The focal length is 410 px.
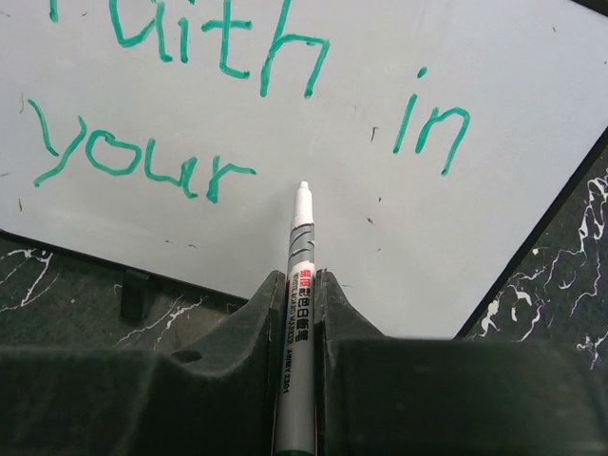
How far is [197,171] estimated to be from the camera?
0.211 meters

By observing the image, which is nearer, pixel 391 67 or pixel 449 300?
pixel 391 67

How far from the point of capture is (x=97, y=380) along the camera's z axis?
0.032 metres

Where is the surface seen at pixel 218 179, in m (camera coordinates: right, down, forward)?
(-0.044, -0.025, 0.213)

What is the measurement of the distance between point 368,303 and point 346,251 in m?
0.042

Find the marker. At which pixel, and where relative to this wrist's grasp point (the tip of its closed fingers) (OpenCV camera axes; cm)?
(298,256), offset (-0.1, -0.9, 0.0)

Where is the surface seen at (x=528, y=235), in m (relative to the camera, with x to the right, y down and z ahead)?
(0.125, 0.004, 0.223)

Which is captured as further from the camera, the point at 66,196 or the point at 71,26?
the point at 66,196

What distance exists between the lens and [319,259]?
237mm

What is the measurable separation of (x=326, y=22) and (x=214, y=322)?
19.0 centimetres

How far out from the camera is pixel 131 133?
0.663ft

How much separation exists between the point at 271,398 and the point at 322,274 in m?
0.056

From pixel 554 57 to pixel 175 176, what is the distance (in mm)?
185

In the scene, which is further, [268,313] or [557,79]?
[557,79]

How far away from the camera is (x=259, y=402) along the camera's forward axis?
3.12 inches

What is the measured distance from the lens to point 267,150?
0.203 metres

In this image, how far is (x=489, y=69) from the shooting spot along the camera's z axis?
178 millimetres

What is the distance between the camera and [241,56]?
181 millimetres
